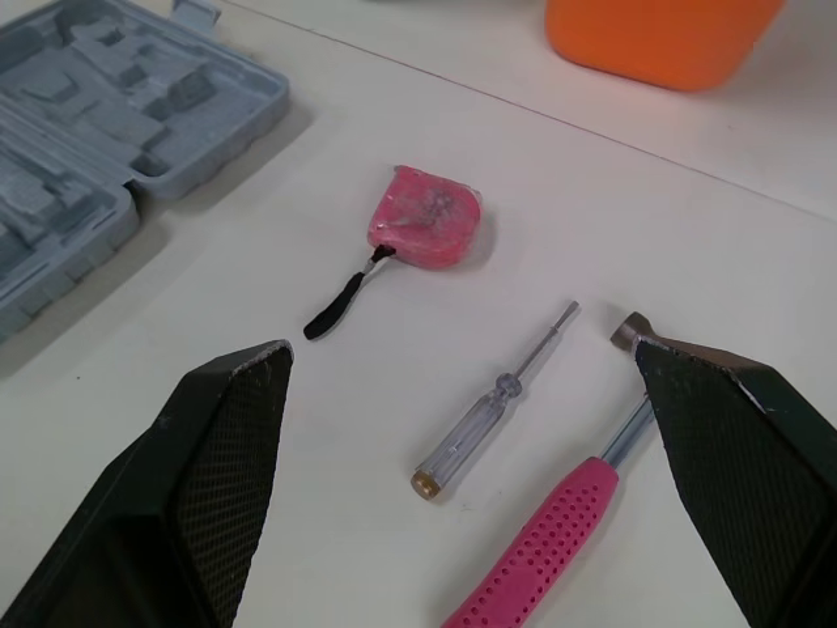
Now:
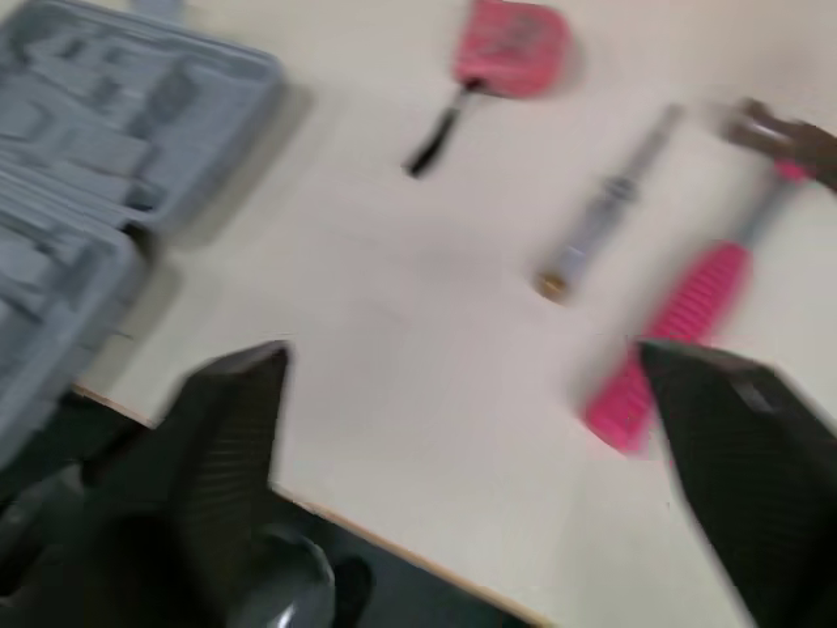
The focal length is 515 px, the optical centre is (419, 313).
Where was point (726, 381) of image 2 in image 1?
on the gripper
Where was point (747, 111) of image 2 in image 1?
[635, 326]
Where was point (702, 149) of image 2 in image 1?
[593, 353]
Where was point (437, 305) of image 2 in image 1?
[303, 491]
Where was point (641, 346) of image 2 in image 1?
on the gripper
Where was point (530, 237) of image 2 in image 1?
[413, 425]
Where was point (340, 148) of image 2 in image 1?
[238, 293]
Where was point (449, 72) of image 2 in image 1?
[366, 229]
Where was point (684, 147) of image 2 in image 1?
[576, 348]
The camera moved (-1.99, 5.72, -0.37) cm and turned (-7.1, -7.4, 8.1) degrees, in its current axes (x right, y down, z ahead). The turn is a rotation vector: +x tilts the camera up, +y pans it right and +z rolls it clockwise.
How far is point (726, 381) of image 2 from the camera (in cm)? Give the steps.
In image 1: it moves with the camera, so can't triangulate
Depth ≈ 7.3 cm
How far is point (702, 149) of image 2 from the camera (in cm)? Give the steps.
In image 1: (593, 353)
Lens distortion: small
Without the rotation = (593, 353) rotated by (7.1, 7.4, -8.1) degrees = (671, 258)
Shift in y = 258 - 149 = 109 px
Pixels from centre = 258 - 313 = -55 px
Depth = (focal length × move down - pixels from centre × move ahead) / shift = (515 × 5.72 - (-55) × (-0.37)) / 109 = (2945.8 - 20.35) / 109 = 2925.45 / 109 = 26.8 cm
